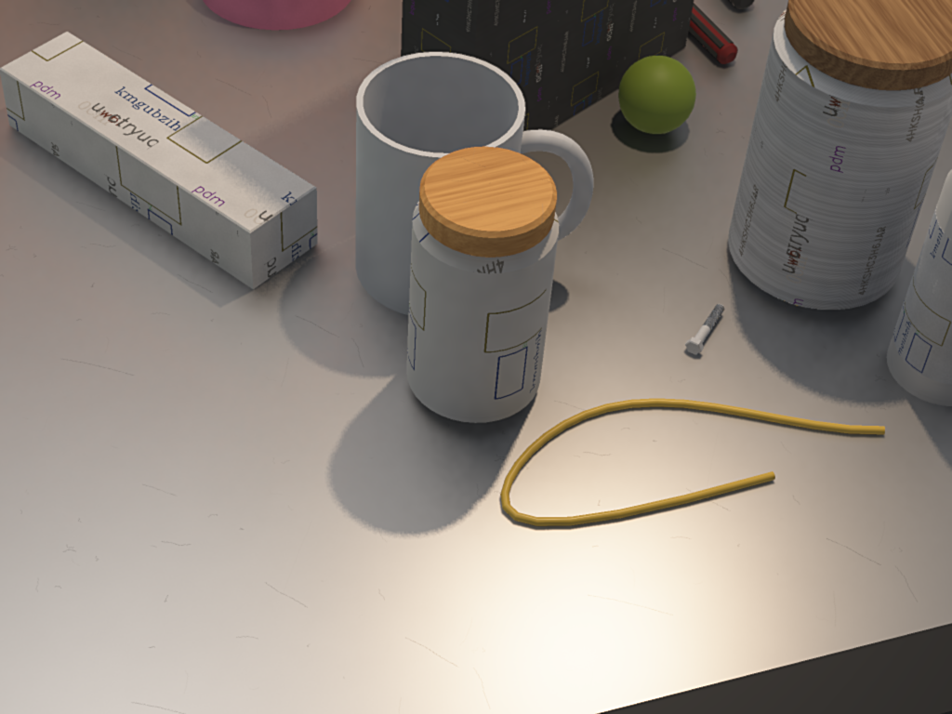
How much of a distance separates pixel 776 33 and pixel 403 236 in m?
0.20

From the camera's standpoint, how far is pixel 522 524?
74.6 cm

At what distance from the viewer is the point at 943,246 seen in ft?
2.48

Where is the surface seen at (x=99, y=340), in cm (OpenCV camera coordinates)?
(-18.1, -0.8, 80.8)

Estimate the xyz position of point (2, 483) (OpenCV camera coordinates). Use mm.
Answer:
(-210, 56, 746)

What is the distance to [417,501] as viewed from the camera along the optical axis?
75.2cm

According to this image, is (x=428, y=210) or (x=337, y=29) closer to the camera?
(x=428, y=210)

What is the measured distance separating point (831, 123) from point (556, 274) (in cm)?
16.6

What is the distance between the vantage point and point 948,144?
94.9cm

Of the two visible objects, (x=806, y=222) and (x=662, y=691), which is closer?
(x=662, y=691)

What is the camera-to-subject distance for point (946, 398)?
0.81 meters

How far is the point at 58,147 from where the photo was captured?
2.922ft

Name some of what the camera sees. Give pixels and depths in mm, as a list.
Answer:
- bolt (704, 331): 827 mm
- jar (481, 283): 713 mm

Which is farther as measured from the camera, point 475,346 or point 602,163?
point 602,163

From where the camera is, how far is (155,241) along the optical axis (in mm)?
858

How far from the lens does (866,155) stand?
2.528 ft

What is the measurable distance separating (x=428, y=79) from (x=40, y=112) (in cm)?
21.5

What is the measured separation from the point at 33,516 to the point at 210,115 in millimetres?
286
